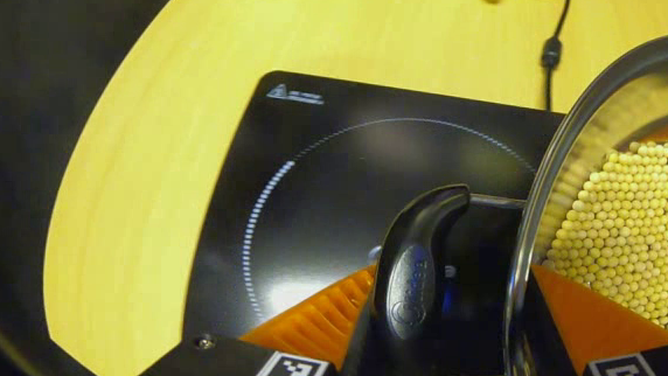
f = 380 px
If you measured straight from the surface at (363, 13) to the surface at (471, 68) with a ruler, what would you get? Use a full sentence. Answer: The Euclidean distance from the surface at (363, 13) to the surface at (471, 68) measures 5.0 inches.
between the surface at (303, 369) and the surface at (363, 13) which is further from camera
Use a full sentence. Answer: Of the surface at (303, 369) and the surface at (363, 13), the one sitting further away is the surface at (363, 13).
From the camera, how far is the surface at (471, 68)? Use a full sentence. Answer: The surface at (471, 68) lies at roughly 11.5 inches from the camera.
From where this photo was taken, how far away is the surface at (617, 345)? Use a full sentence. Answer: In this image, the depth of the surface at (617, 345) is roughly 2.8 inches.
